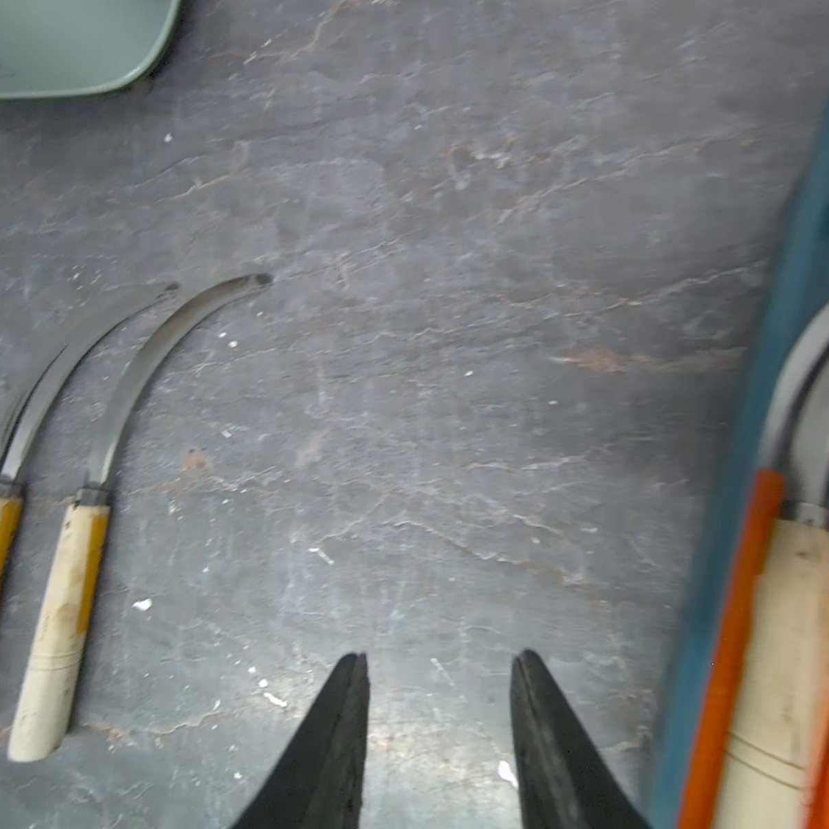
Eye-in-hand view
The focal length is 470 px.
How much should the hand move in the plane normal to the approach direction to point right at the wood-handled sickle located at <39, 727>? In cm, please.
Move 21.9 cm left and 16.7 cm down.

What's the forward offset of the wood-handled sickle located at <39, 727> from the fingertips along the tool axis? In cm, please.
Still 9.0 cm.

